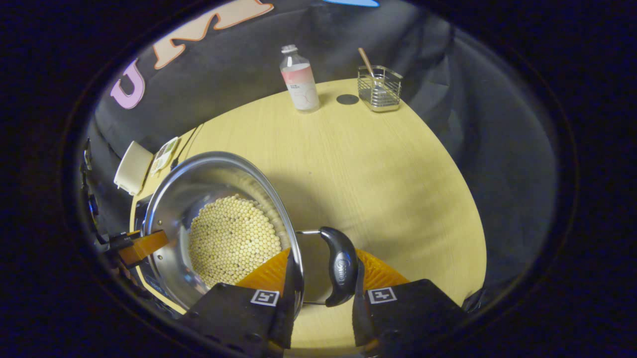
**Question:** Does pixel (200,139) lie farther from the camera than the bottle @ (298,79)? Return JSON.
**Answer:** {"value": true}

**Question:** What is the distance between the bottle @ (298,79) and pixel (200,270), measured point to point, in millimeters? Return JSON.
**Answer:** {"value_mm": 441}

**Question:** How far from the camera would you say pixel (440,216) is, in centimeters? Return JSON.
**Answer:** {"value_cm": 18.8}

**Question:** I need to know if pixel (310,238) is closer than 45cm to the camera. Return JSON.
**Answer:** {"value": true}

